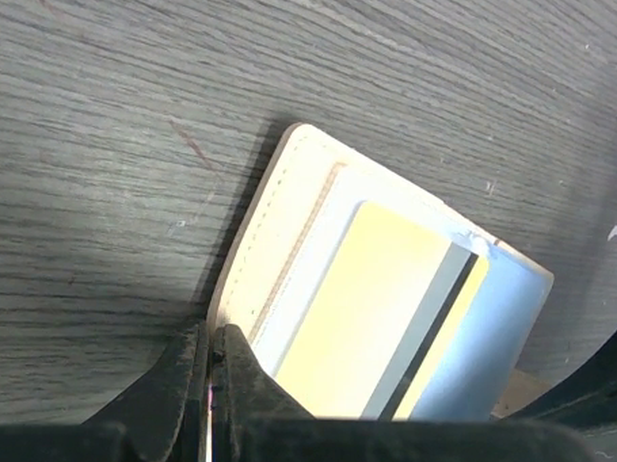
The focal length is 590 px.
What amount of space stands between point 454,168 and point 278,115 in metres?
0.075

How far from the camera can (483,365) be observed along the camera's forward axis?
232mm

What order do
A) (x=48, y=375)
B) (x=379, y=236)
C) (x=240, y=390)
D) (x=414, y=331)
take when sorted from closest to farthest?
(x=240, y=390), (x=48, y=375), (x=379, y=236), (x=414, y=331)

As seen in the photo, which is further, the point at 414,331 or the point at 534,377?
the point at 534,377

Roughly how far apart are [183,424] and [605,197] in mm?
242

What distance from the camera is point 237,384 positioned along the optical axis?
9.7 cm

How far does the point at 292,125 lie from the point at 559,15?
115 millimetres

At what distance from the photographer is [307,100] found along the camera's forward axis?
15.1cm

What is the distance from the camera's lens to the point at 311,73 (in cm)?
15.0

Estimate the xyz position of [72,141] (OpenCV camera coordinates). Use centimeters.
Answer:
(-4.8, -1.8, 11.4)

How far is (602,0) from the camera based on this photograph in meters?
0.226

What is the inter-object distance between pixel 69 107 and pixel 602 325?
0.931 ft

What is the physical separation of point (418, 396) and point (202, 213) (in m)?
0.114

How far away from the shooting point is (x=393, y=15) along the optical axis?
16.3 centimetres

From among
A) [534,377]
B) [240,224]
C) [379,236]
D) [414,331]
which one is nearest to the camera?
[240,224]

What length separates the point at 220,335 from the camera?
12.9 centimetres

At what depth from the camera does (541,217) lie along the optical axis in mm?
242

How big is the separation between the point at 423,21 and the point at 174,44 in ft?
0.255

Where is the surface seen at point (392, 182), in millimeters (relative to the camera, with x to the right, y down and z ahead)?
(23, -14, 173)

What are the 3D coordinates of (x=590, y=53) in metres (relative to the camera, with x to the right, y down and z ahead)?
(0.099, -0.063, 0.230)

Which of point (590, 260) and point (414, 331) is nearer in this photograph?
point (414, 331)

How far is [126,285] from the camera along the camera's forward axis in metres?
0.130

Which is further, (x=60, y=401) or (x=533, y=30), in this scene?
(x=533, y=30)
